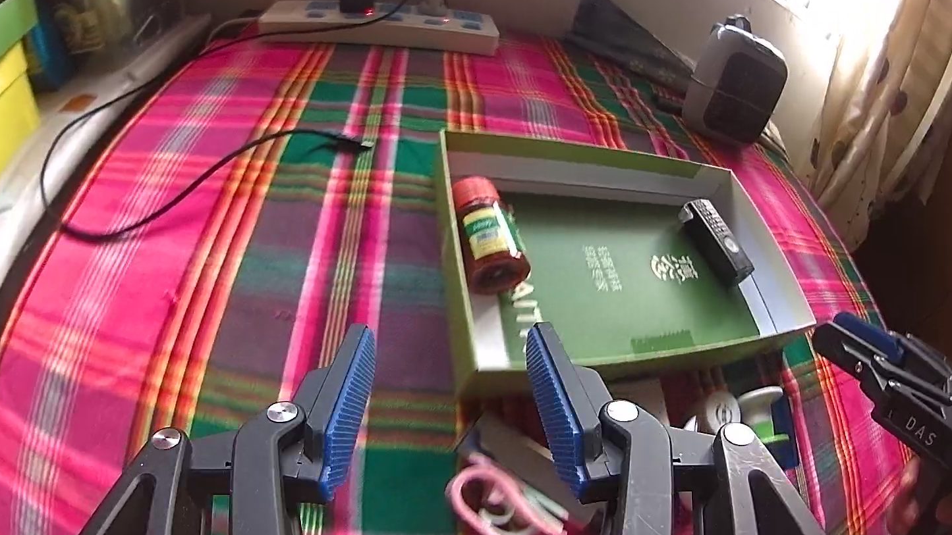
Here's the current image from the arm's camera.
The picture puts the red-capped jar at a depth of 0.18 m.
